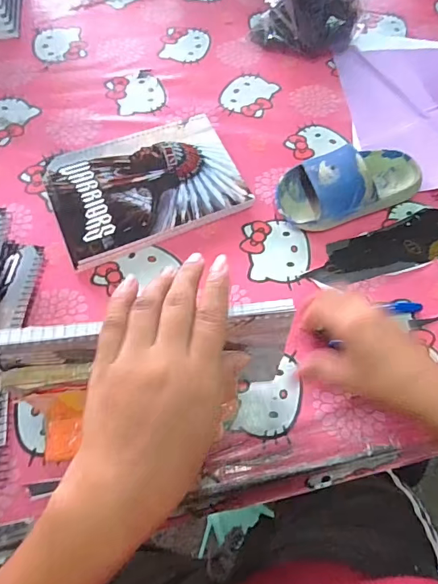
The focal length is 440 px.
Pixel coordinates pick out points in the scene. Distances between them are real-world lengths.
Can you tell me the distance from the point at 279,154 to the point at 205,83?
160 mm

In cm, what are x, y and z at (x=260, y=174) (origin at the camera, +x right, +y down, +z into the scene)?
(5.1, -14.4, 52.1)

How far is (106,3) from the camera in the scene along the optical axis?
2.184ft

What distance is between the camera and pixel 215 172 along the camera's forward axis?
19.68 inches

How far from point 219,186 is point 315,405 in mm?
255

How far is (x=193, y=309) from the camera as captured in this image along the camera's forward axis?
10.39 inches

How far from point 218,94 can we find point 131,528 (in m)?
0.523

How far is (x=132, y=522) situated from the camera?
0.234 metres

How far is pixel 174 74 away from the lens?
0.596m

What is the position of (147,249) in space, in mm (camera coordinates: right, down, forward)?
(-76, -47, 476)

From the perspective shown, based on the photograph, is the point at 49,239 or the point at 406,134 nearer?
the point at 49,239

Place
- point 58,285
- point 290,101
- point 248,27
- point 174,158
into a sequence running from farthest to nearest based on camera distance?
point 248,27
point 290,101
point 174,158
point 58,285

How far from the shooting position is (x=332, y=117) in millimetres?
557

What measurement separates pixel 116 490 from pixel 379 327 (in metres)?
0.214

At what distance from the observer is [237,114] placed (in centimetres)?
56.3

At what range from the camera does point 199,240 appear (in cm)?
47.6

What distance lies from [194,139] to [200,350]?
34.8cm

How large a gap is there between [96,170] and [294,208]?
0.230 metres

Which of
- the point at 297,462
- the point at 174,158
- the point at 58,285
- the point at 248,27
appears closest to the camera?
the point at 297,462

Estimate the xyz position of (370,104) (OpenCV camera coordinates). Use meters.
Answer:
(0.207, -0.257, 0.565)

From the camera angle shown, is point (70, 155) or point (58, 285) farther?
point (70, 155)

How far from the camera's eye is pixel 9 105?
569mm

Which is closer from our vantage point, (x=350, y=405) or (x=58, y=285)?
(x=350, y=405)
